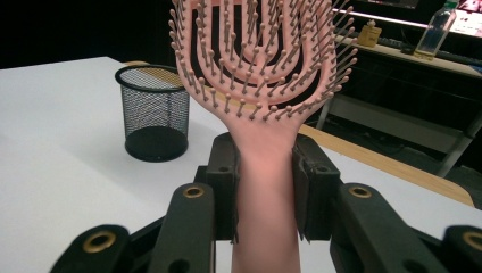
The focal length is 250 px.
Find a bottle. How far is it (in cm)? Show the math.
Position in the image: (442, 19)
Opposite edges: (429, 24), (446, 33)
Apparent span = sqrt((446 - 429)^2 + (33 - 24)^2) = 19 px
Physical span: about 7.5 cm
Depth = focal length * physical span / apparent span = 250 * 7.5 / 19 = 98.7 cm
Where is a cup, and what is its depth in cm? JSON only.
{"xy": [155, 93], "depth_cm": 26.4}
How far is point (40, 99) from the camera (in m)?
0.391
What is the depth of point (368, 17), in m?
1.356
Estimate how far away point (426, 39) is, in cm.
103.9
